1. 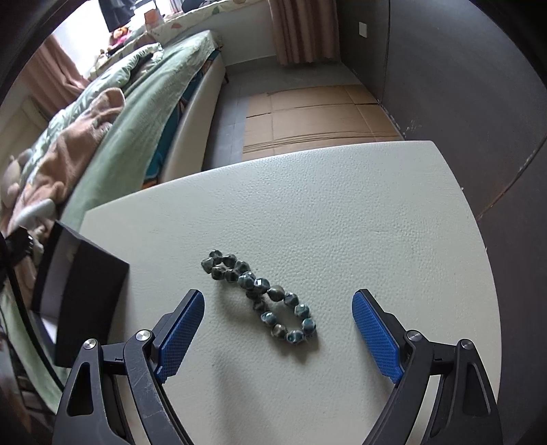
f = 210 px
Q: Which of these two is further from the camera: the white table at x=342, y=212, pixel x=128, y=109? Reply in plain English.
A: Pixel x=128, y=109.
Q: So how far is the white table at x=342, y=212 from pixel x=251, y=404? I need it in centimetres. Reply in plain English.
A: It comes to 14.2 centimeters.
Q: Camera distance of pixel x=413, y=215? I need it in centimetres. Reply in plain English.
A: It's 12.8 centimeters away.
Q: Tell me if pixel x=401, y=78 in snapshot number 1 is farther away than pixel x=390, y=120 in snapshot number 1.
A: No.
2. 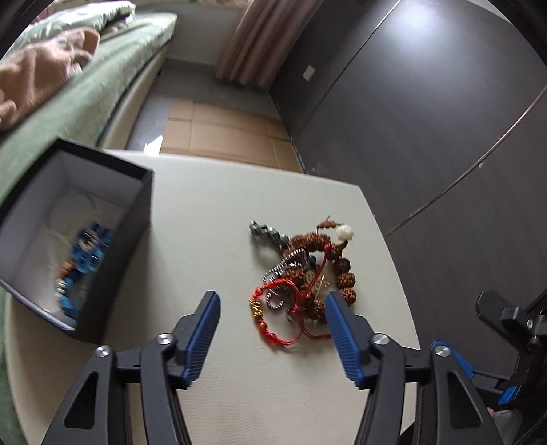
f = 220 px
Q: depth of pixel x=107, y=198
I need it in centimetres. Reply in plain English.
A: 15.5 centimeters from the camera.
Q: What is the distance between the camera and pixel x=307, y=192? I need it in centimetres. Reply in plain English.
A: Pixel x=307, y=192 sits about 28.4 centimeters away.
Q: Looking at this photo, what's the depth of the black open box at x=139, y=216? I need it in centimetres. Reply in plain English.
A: About 13.4 centimeters from the camera.
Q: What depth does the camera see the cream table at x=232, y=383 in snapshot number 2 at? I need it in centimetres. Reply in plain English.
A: Close to 13.0 centimeters.
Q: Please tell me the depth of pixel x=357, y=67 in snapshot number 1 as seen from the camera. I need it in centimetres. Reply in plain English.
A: It's roughly 88.8 centimeters from the lens.
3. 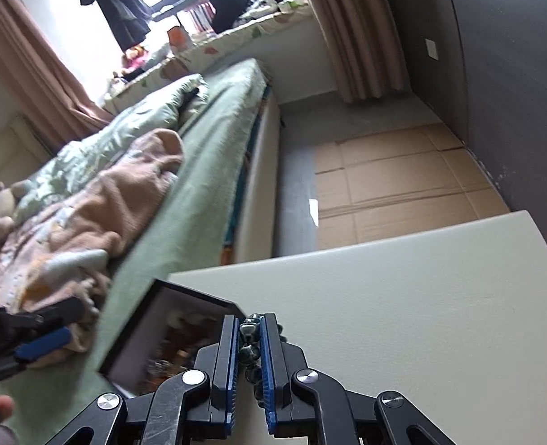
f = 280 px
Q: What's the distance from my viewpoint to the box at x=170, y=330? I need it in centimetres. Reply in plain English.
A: 24.9 centimeters.
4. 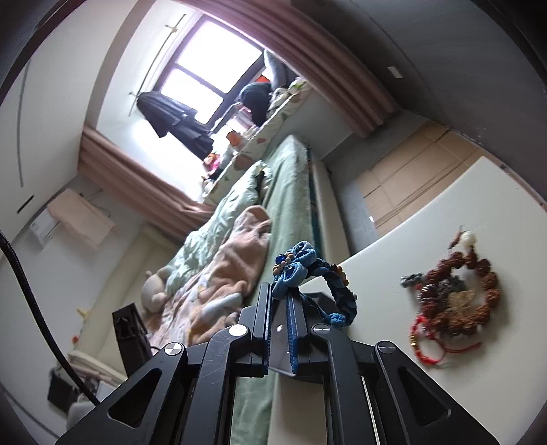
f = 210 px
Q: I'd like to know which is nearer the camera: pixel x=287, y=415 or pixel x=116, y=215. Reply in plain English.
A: Pretty sure it's pixel x=287, y=415.
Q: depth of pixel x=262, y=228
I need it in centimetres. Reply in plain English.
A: Around 66.3 centimeters.
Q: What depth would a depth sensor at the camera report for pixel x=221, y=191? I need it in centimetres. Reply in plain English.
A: The camera is 195.9 centimeters from pixel x=221, y=191.
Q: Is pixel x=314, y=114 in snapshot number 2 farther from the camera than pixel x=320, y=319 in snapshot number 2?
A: Yes.
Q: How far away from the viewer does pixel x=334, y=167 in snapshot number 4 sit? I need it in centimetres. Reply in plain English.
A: 159.8 centimeters.
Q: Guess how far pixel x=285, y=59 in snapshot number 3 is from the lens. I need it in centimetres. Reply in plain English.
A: 140.5 centimeters from the camera.
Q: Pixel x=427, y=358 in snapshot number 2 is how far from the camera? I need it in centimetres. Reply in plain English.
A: Looks like 6.0 centimeters.
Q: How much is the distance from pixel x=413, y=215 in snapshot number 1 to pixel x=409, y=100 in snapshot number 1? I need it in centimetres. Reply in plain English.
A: The distance is about 77.5 centimeters.
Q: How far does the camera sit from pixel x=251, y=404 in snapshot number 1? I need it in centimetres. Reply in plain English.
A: 10.0 centimeters.
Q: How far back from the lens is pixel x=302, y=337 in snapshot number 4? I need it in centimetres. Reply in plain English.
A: Looks like 7.6 centimeters.
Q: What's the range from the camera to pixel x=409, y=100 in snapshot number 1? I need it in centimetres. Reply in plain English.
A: That's 55.8 centimeters.
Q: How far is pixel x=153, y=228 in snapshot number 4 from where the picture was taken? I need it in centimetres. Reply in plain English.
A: About 226.0 centimeters.
